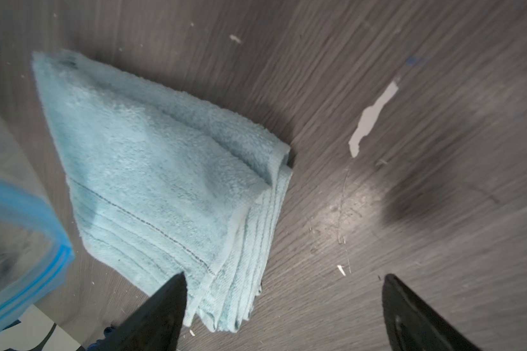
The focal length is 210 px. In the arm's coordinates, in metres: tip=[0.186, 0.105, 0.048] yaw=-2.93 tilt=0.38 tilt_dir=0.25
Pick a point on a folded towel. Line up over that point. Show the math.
Folded towel: at (165, 174)
Going straight down, the gripper lands at: (314, 221)
Offset right in the picture ≈ -0.085 m
Offset up in the picture ≈ 0.024 m
Picture right, in the arm's axes = (cos(yaw), sin(yaw)) = (cos(-2.93), sin(-2.93)) = (-0.978, -0.210)
Picture up, in the arm's axes = (-sin(yaw), cos(yaw)) = (0.210, -0.978)
Move = offset right × picture right + offset up × picture up = -0.085 × (-0.978, -0.210) + 0.024 × (0.210, -0.978) = (0.088, -0.006) m
New position = tip + move = (0.186, 0.105) + (0.088, -0.006) = (0.274, 0.099) m
Distance to move = √(0.088² + (-0.006)²) = 0.088 m
Lined up to begin with (within 0.02 m)? 0.088 ≥ 0.02, so no
